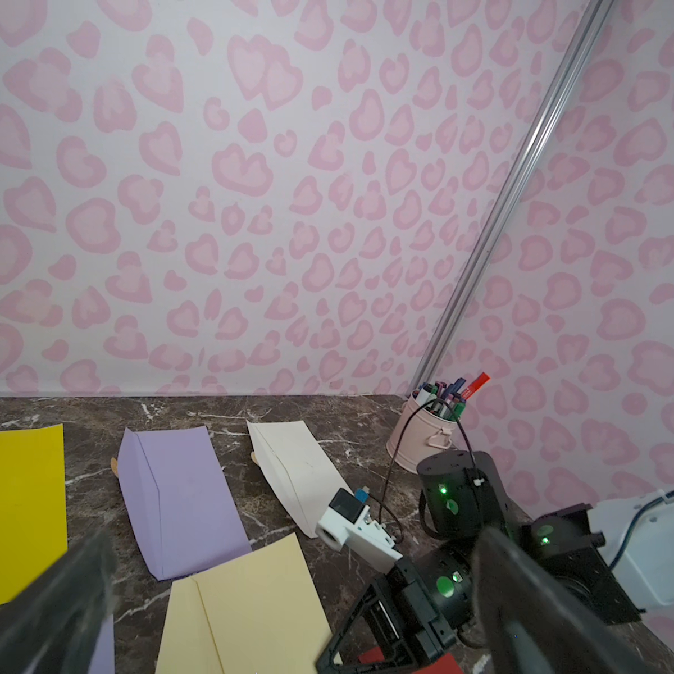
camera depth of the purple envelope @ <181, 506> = 47 cm
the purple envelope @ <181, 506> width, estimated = 13 cm
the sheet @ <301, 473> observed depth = 59 cm
